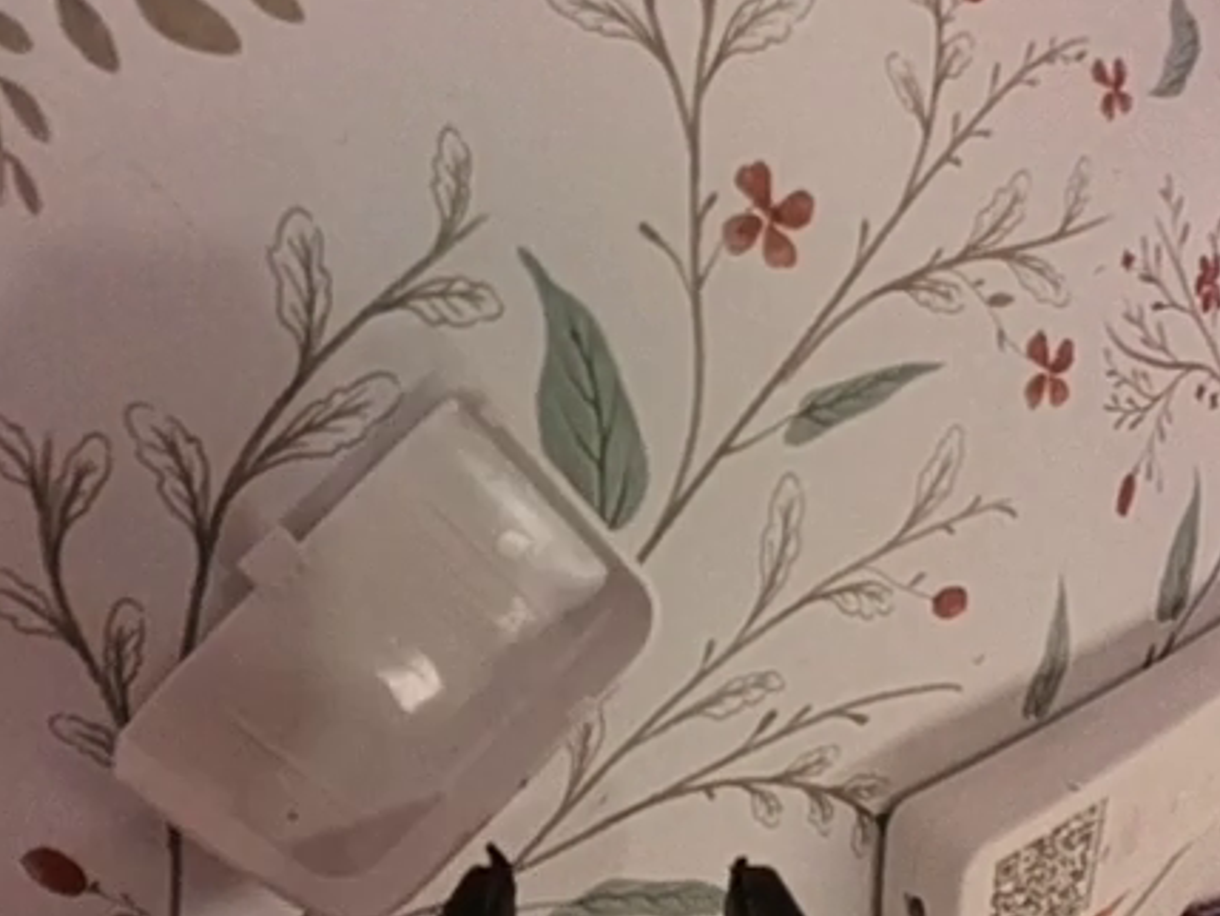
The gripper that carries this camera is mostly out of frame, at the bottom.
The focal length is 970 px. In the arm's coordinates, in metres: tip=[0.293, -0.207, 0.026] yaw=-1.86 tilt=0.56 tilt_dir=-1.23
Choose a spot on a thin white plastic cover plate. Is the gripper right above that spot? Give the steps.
Thin white plastic cover plate: at (416, 647)
Where the gripper would land: (529, 798)
Error right in the picture: about -0.013 m
Error up in the picture: about 0.023 m
Picture right, in the arm's axes = (cos(yaw), sin(yaw)) = (cos(-1.86), sin(-1.86)) = (-0.285, -0.958)
Picture up, in the arm's axes = (-sin(yaw), cos(yaw)) = (0.958, -0.285)
Move = error right * picture right + error up * picture up = -0.013 * (-0.285, -0.958) + 0.023 * (0.958, -0.285) = (0.026, 0.006) m
New position = tip + move = (0.293, -0.207) + (0.026, 0.006) = (0.319, -0.201) m
Length of the move = sqrt(0.026^2 + 0.006^2) = 0.027 m
Lined up (within 0.02 m)? 0.027 >= 0.02, so no
